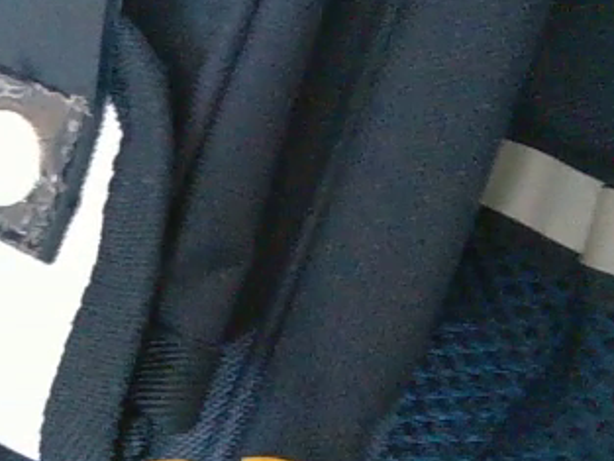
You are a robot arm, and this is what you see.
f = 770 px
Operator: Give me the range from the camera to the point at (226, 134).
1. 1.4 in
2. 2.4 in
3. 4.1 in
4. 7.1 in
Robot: 3.
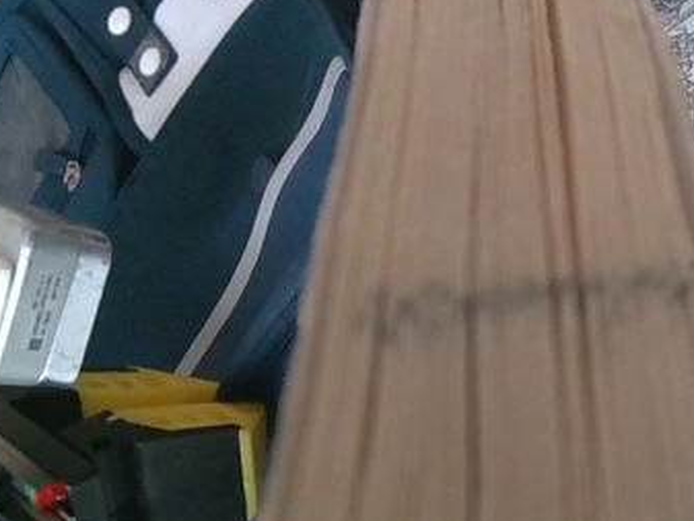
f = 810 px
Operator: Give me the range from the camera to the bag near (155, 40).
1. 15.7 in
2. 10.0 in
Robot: 1.
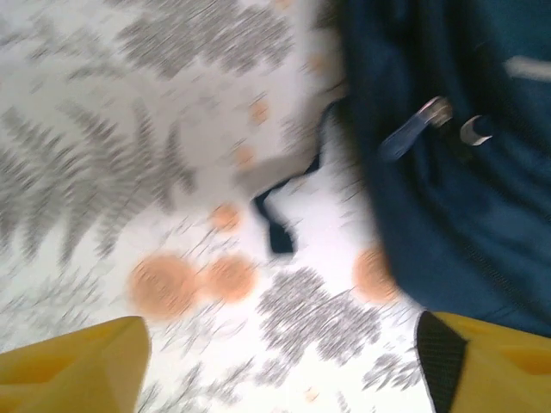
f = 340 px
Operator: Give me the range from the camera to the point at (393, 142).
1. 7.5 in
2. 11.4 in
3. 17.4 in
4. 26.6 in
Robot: 1.
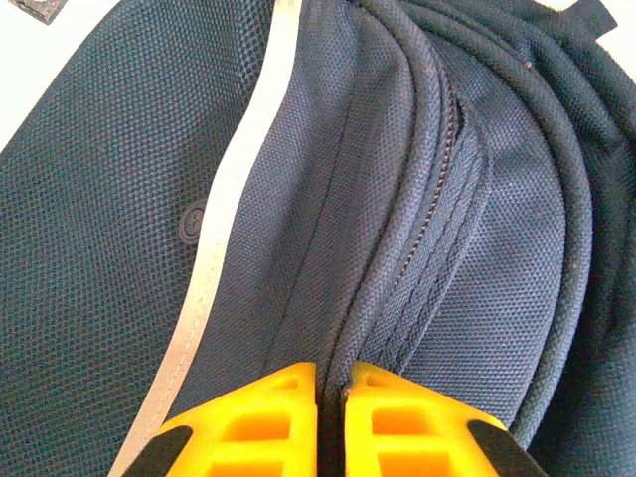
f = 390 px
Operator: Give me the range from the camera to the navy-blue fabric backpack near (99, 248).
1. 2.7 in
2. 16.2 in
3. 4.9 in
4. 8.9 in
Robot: 3.
